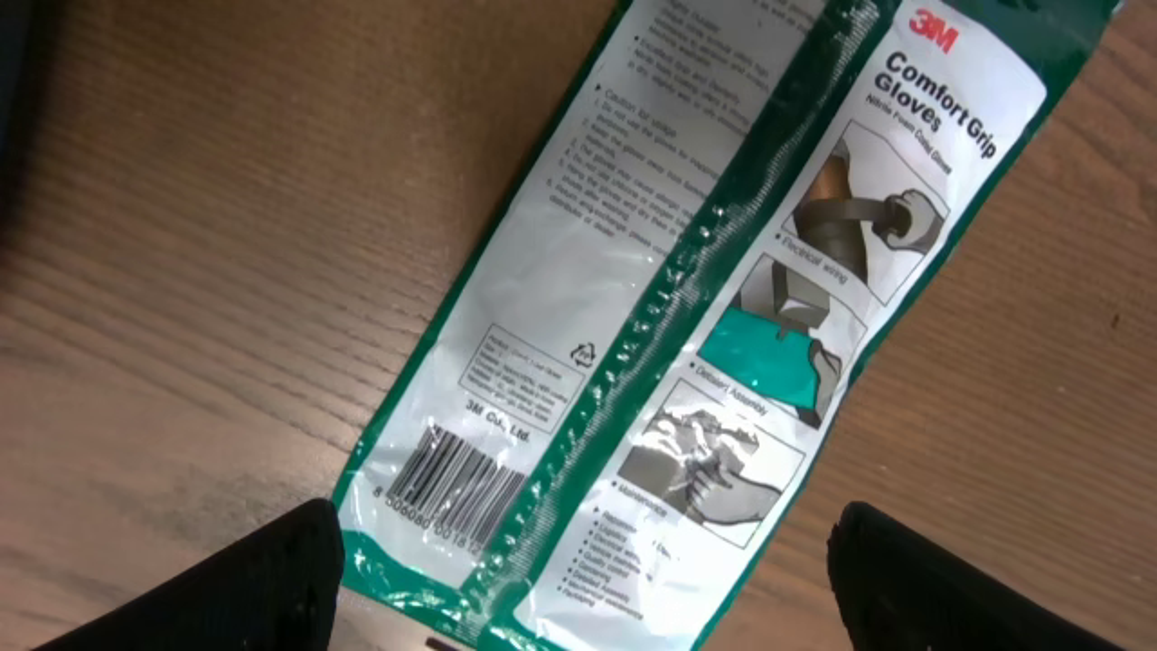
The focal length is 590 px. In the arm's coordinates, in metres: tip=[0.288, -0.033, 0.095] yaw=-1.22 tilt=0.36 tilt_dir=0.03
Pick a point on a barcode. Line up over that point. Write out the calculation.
Barcode: at (452, 490)
Where the gripper would land: (545, 397)
Offset right in the picture ≈ -0.030 m
Offset up in the picture ≈ -0.030 m
Picture right, in the arm's axes = (cos(yaw), sin(yaw)) = (cos(-1.22), sin(-1.22)) = (0.344, -0.939)
Picture up, in the arm's axes = (-sin(yaw), cos(yaw)) = (0.939, 0.344)
Move = offset right × picture right + offset up × picture up = -0.030 × (0.344, -0.939) + (-0.030) × (0.939, 0.344) = (-0.038, 0.018) m
Target = tip + move = (0.288, -0.033) + (-0.038, 0.018) = (0.250, -0.015) m
Length of the move = √((-0.038)² + 0.018²) = 0.042 m
Lined up to begin with (within 0.02 m)? 0.042 ≥ 0.02, so no
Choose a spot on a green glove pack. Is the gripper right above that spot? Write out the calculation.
Green glove pack: at (785, 138)
Where the gripper would land: (545, 397)
Offset right in the picture ≈ 0.073 m
Offset up in the picture ≈ 0.082 m
Picture right, in the arm's axes = (cos(yaw), sin(yaw)) = (cos(-1.22), sin(-1.22)) = (0.344, -0.939)
Picture up, in the arm's axes = (-sin(yaw), cos(yaw)) = (0.939, 0.344)
Move = offset right × picture right + offset up × picture up = 0.073 × (0.344, -0.939) + 0.082 × (0.939, 0.344) = (0.102, -0.040) m
Target = tip + move = (0.288, -0.033) + (0.102, -0.040) = (0.390, -0.073) m
Length of the move = √(0.102² + (-0.040)²) = 0.110 m
Lined up (within 0.02 m)? 0.110 ≥ 0.02, so no
